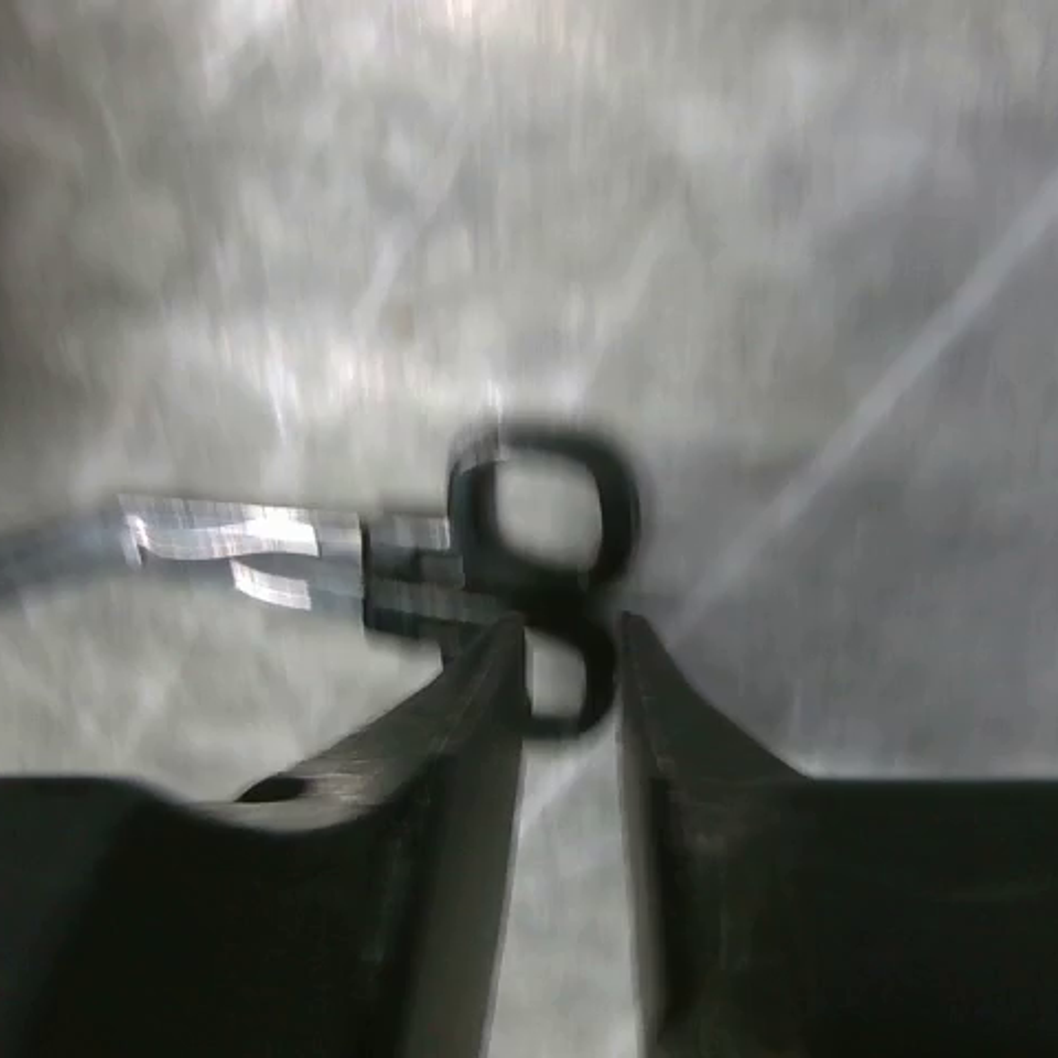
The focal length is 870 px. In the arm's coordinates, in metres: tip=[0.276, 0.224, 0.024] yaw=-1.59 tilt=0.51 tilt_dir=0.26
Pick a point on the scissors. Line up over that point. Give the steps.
Scissors: pixel (426, 578)
Going straight down, the gripper lands at: (580, 611)
Offset right in the picture ≈ -0.028 m
Offset up in the picture ≈ 0.005 m
Picture right, in the arm's axes = (cos(yaw), sin(yaw)) = (cos(-1.59), sin(-1.59)) = (-0.019, -1.000)
Picture up, in the arm's axes = (-sin(yaw), cos(yaw)) = (1.000, -0.019)
Move = offset right × picture right + offset up × picture up = -0.028 × (-0.019, -1.000) + 0.005 × (1.000, -0.019) = (0.006, 0.028) m
New position = tip + move = (0.276, 0.224) + (0.006, 0.028) = (0.282, 0.252) m
Distance to move = √(0.006² + 0.028²) = 0.029 m
Lined up already (within 0.02 m)? 0.029 ≥ 0.02, so no
